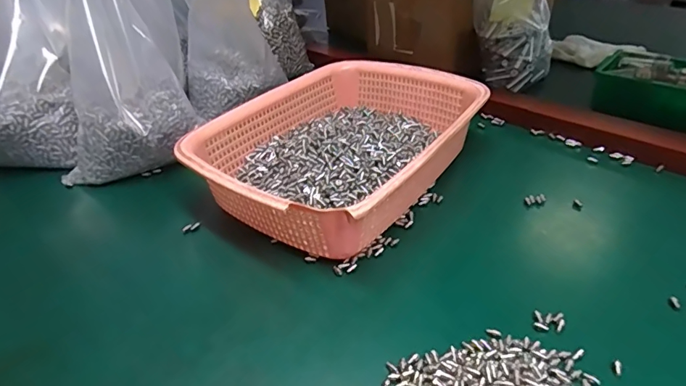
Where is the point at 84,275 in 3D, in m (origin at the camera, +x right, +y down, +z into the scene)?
(-0.326, 0.104, 0.587)

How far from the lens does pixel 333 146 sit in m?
0.486

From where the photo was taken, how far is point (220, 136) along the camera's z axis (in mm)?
470

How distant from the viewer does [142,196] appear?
0.533 m

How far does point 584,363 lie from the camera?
0.307 m

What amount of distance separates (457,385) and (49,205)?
51.9 cm

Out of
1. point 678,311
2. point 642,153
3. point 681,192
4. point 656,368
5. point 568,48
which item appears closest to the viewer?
point 656,368

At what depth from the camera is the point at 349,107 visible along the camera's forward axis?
598 mm

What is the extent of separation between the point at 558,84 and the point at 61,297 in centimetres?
72.5

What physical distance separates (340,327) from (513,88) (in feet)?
1.502

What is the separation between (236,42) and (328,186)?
25.1cm

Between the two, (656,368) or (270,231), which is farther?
(270,231)

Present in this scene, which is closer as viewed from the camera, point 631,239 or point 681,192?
point 631,239

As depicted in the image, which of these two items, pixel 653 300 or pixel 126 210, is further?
pixel 126 210

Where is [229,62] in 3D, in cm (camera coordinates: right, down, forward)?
(-14.5, -16.7, 59.4)

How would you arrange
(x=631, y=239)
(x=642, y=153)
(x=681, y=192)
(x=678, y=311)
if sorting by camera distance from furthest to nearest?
(x=642, y=153), (x=681, y=192), (x=631, y=239), (x=678, y=311)

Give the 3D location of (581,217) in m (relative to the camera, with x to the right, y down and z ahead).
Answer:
(0.221, 0.023, 0.431)

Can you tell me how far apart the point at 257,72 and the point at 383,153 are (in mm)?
201

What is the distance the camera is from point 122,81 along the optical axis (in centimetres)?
49.2

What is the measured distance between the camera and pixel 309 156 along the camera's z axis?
0.478 metres

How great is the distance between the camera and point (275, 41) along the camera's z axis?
0.668 m

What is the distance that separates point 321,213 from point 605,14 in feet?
3.105

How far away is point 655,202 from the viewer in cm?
44.6
